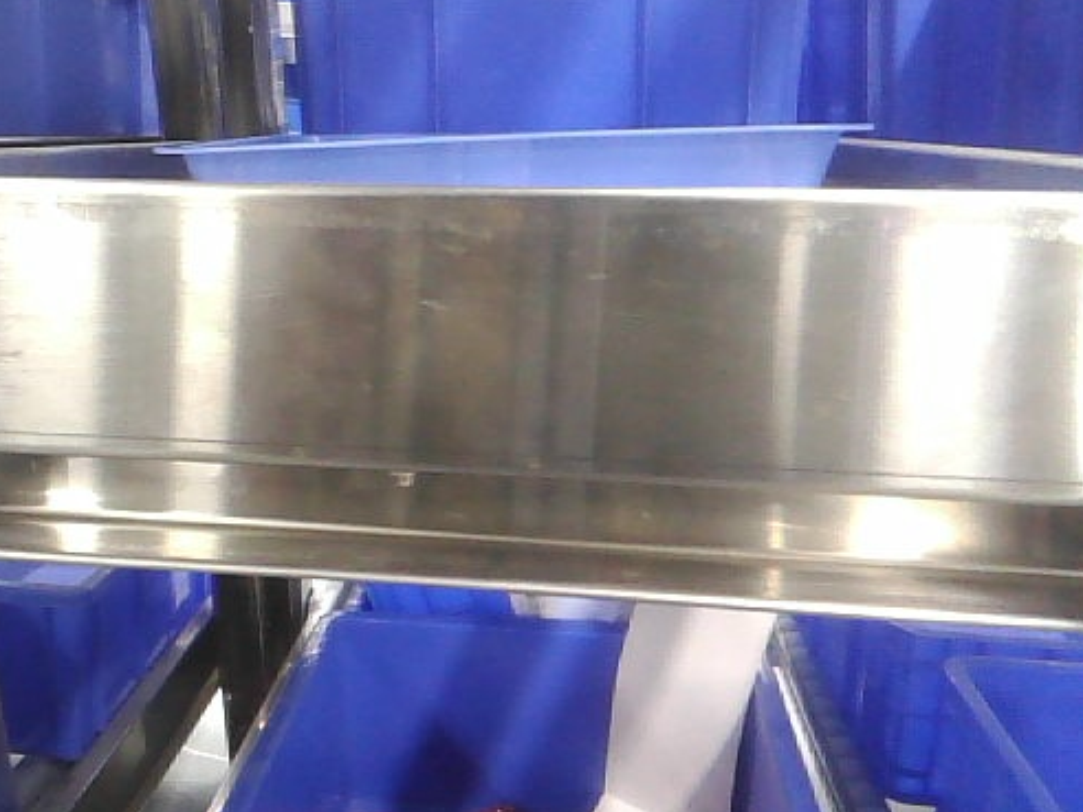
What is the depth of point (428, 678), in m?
0.891
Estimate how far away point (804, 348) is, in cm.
24.6
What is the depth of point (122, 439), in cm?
27.5
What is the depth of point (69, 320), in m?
0.270
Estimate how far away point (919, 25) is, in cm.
78.6
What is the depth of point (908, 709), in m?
0.913
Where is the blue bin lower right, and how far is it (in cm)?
(996, 731), 76.1 cm
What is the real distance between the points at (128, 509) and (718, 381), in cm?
16.9
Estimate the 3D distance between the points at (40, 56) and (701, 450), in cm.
78.8
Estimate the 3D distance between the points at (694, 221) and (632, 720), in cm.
68.0
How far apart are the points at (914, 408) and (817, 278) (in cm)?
3.8
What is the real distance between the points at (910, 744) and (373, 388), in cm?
83.4
